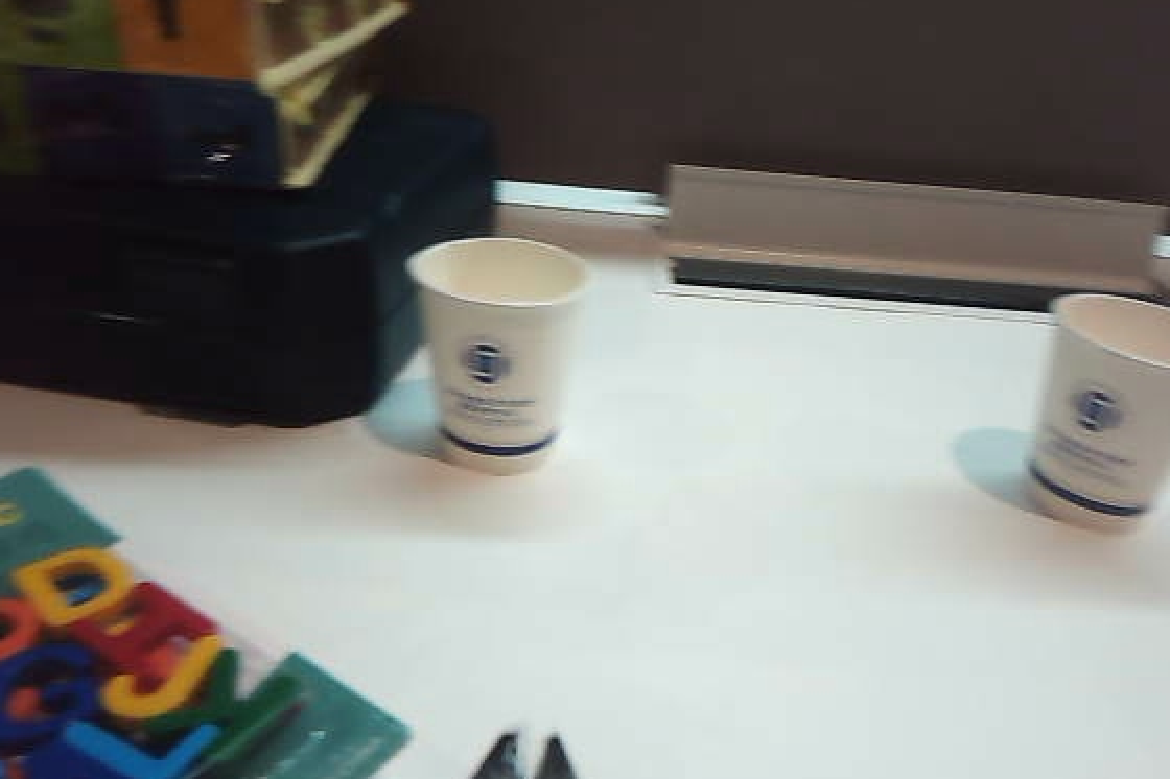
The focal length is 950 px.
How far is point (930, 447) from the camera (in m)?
0.47
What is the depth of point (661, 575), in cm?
36.4
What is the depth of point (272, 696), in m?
0.25
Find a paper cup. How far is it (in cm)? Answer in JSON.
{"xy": [487, 360], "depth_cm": 37.9}
